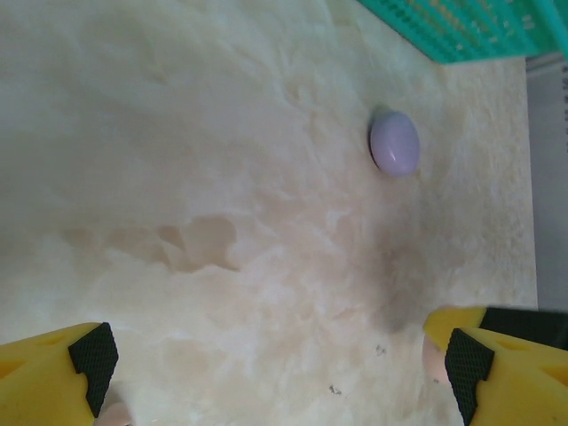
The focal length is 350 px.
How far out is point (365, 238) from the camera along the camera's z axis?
0.25m

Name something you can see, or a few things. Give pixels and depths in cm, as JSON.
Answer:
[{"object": "round lilac case", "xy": [394, 142], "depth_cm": 24.7}]

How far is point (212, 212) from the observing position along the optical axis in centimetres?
16.8

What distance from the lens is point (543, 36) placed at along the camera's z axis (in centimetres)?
25.9

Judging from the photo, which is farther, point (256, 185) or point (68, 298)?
point (256, 185)

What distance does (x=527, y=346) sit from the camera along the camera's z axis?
3.04 inches

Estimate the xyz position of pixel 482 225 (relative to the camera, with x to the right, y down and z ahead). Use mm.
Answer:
(237, 12, 402)

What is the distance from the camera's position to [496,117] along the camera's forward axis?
1.542ft

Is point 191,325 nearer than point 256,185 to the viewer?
Yes

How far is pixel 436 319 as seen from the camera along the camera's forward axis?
20.7 cm

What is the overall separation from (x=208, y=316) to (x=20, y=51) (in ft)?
0.41

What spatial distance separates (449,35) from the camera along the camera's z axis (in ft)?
0.94

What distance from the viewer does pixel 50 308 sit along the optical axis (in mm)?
121

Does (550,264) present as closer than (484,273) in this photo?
No

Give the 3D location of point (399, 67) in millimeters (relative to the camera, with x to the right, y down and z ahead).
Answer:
(106, -129, 301)

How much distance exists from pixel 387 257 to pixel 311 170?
0.326 feet

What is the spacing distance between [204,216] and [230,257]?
0.081 feet

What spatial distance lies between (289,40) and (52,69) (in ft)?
0.44
